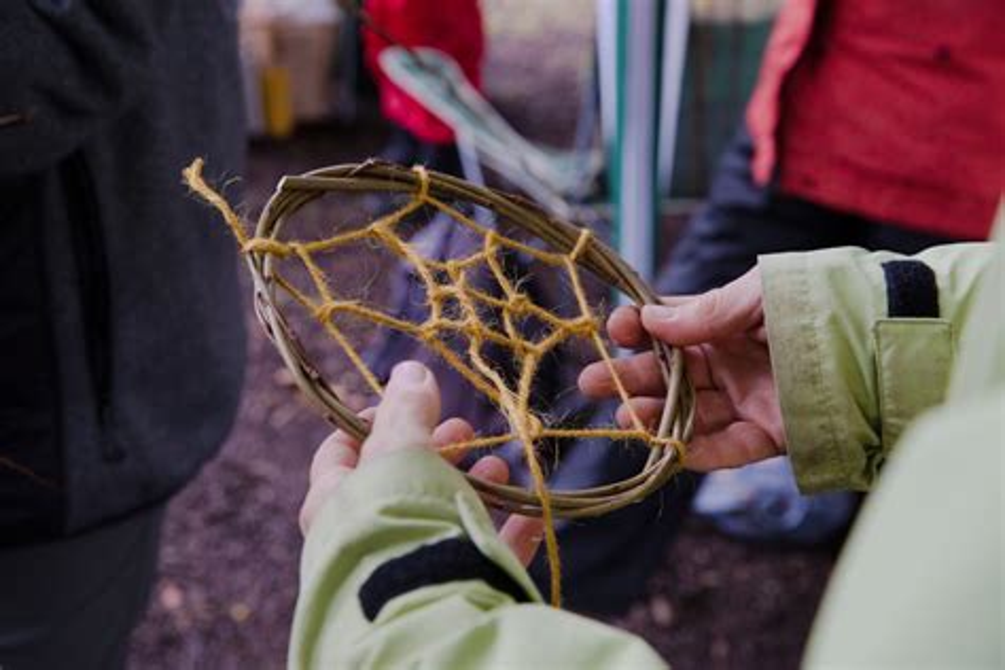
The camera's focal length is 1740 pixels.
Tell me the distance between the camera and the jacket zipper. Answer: 94.3 cm.
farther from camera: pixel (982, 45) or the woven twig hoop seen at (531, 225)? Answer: Pixel (982, 45).
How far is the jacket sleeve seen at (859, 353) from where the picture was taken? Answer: 81.8 cm.
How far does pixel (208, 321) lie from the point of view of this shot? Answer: 101.9 cm.
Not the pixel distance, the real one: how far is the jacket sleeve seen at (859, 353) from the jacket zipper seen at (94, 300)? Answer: 40.9 cm.
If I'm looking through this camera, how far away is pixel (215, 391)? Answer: 104.0 cm.
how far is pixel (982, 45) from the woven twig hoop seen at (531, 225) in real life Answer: 51.7 cm.
